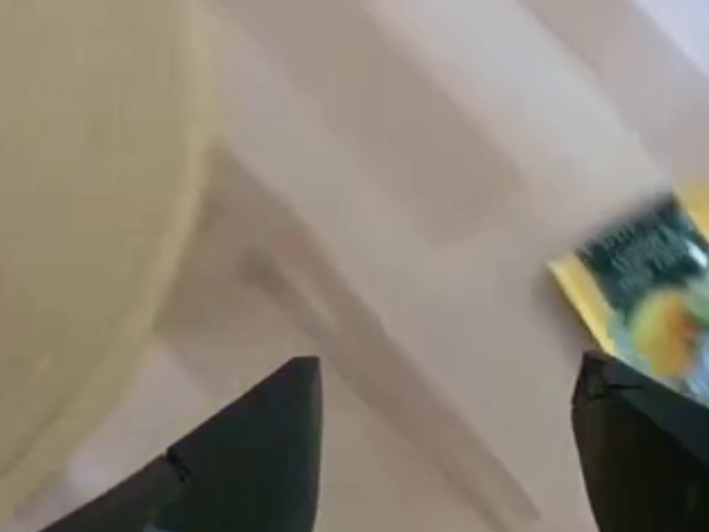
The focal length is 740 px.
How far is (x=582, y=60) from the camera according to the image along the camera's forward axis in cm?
27.6

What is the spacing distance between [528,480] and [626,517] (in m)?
0.156

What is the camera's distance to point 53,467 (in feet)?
0.719

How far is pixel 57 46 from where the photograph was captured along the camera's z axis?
0.249 meters

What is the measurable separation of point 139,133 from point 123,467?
0.347 ft

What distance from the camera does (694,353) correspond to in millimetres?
241

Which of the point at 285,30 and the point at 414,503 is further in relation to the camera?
the point at 285,30

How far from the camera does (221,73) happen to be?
0.842 ft

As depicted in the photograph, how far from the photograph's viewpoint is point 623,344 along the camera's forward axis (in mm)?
243

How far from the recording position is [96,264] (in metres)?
0.234

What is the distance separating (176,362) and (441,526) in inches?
3.82

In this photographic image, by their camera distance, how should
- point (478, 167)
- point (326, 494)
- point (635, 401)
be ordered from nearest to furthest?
point (635, 401) < point (326, 494) < point (478, 167)

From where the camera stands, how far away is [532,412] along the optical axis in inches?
9.50

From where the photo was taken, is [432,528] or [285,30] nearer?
[432,528]

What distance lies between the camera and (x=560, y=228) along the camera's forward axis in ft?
0.847

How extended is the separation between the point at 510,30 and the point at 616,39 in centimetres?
4.3

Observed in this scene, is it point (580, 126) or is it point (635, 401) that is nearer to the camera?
point (635, 401)

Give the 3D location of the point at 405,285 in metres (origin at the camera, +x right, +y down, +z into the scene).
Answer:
(0.017, 0.006, 0.247)

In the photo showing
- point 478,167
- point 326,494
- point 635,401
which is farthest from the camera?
point 478,167

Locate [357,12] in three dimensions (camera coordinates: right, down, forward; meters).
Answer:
(0.002, -0.092, 0.269)

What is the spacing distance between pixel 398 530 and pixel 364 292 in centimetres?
7.6

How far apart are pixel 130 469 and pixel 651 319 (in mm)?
173

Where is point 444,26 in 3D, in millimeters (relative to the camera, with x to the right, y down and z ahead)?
(33, -88, 272)
